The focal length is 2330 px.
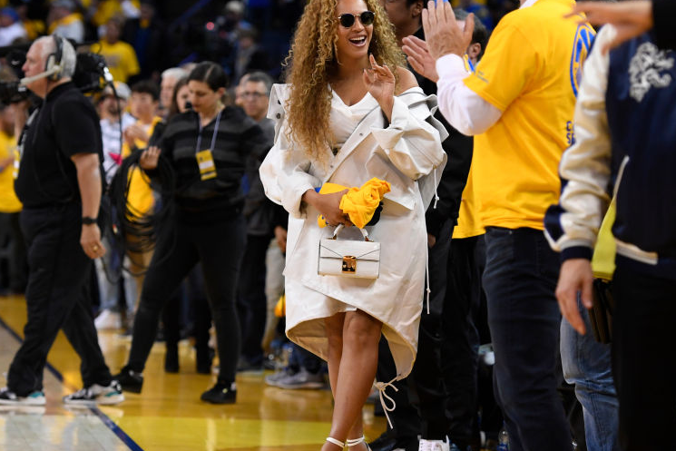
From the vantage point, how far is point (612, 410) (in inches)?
303

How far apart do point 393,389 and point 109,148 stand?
9.12 m

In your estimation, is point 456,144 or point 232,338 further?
point 232,338

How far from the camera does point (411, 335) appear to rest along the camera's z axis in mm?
8829

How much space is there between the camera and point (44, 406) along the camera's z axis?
12537mm

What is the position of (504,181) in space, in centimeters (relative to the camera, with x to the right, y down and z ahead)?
(49, -13, 679)

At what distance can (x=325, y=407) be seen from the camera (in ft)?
44.5

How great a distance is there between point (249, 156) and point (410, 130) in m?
5.40

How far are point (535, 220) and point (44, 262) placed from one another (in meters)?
6.01

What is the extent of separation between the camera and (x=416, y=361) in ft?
32.3

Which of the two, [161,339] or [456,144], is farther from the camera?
[161,339]

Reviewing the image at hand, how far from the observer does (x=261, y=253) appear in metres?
16.3

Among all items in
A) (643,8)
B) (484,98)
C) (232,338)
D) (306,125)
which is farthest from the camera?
(232,338)

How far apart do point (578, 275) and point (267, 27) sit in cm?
2837

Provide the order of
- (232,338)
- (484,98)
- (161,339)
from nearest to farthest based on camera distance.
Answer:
(484,98) → (232,338) → (161,339)

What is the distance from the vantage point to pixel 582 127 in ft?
18.6

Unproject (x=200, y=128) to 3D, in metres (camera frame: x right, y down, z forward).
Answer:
(-0.83, -0.59, 14.07)

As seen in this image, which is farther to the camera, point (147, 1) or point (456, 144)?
point (147, 1)

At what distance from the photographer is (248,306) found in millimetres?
16479

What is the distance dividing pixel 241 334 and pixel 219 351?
3.34 meters

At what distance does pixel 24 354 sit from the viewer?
1237 centimetres

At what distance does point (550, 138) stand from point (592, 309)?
0.62 meters

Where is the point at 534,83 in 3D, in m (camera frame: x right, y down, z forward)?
(0.56, -0.41, 6.66)
